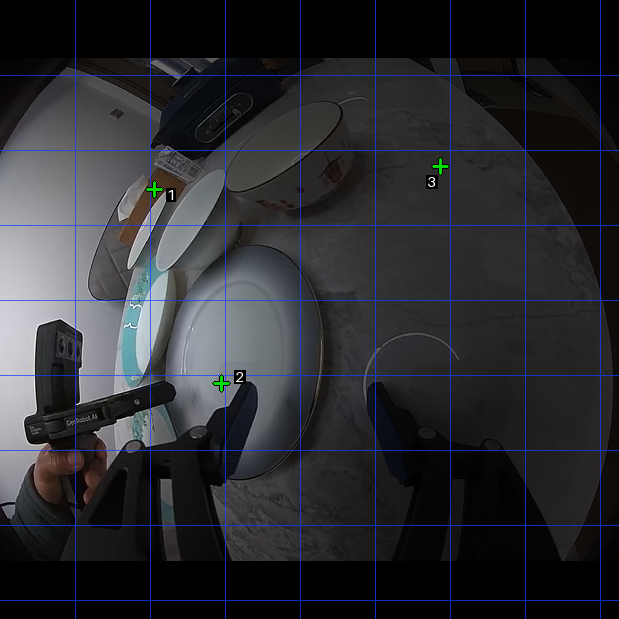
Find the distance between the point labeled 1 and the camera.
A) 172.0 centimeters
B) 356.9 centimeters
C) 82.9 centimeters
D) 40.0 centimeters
D
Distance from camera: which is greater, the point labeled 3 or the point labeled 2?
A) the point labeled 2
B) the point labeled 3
A
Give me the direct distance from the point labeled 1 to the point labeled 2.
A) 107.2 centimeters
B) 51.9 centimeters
B
